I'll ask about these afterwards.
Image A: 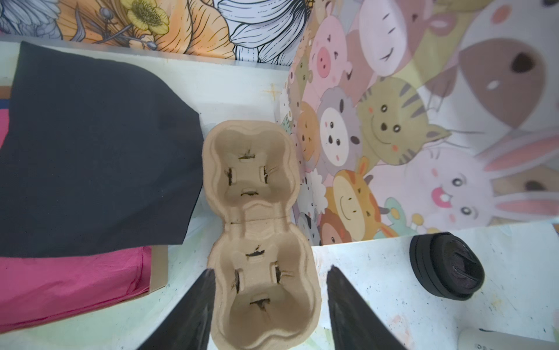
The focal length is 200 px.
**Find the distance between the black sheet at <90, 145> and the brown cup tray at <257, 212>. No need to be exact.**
approx. 19 cm

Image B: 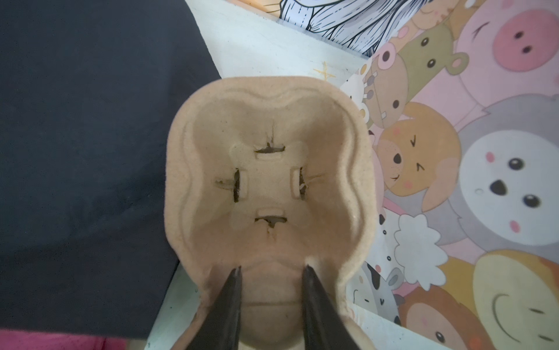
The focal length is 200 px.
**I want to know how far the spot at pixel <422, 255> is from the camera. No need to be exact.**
approx. 13 cm

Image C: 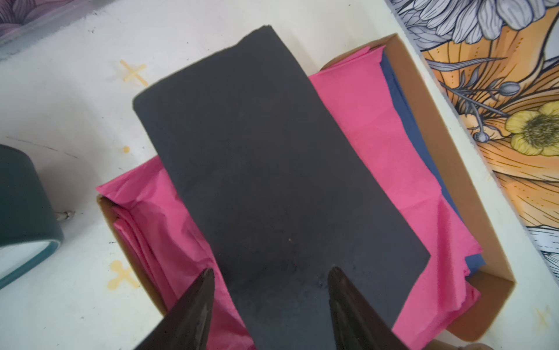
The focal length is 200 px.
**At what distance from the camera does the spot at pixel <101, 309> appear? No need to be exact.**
approx. 13 cm

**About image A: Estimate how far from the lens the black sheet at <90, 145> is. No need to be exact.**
approx. 21 cm

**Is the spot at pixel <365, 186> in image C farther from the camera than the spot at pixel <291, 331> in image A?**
no

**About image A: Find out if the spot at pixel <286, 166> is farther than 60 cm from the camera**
no

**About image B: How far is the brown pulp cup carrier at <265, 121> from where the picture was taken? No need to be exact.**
approx. 12 cm

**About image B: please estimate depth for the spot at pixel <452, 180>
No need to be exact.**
approx. 11 cm

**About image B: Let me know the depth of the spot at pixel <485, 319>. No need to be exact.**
approx. 10 cm

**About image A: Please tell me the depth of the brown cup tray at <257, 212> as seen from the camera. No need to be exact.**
approx. 20 cm

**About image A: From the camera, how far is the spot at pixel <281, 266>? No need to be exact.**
approx. 21 cm

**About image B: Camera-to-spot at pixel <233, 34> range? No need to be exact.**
approx. 23 cm

